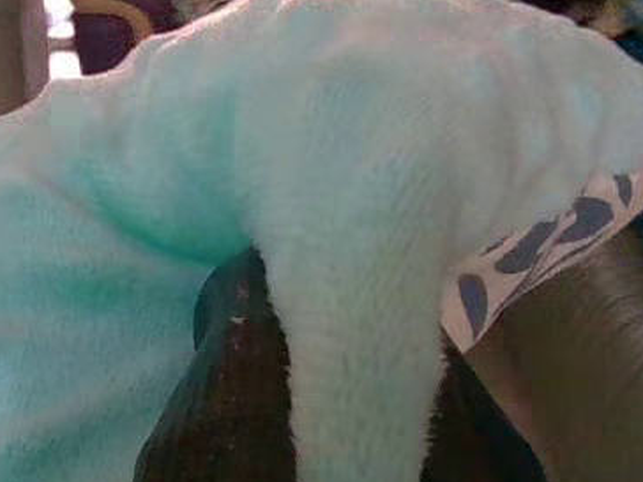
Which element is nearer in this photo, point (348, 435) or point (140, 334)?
point (348, 435)

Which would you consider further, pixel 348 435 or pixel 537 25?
pixel 537 25

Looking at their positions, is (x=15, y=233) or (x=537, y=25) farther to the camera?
(x=537, y=25)

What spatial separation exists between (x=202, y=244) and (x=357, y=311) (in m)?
0.044

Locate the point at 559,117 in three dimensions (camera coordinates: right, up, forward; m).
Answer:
(0.039, 0.021, 0.124)

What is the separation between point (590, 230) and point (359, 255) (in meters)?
0.101

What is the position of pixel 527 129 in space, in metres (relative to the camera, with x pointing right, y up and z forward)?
(0.030, 0.016, 0.108)

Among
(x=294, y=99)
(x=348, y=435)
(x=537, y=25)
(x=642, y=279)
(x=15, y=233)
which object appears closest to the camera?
(x=348, y=435)

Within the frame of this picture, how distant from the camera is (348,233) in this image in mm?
68

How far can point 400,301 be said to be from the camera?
6.6cm

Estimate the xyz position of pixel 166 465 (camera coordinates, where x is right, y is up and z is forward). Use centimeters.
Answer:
(-1.3, -1.9, 5.9)

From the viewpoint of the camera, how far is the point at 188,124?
0.329 ft

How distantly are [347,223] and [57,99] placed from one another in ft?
0.259

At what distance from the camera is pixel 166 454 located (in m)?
0.060

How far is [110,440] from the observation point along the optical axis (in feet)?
0.294

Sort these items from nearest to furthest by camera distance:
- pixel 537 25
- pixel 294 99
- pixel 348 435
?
1. pixel 348 435
2. pixel 294 99
3. pixel 537 25

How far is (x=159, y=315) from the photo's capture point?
10.4cm

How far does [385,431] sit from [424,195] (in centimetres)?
2.4

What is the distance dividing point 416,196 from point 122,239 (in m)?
0.054

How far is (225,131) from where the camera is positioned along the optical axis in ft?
0.311

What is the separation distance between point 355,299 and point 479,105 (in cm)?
3.8

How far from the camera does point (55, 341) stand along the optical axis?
0.097 metres

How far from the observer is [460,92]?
0.290ft
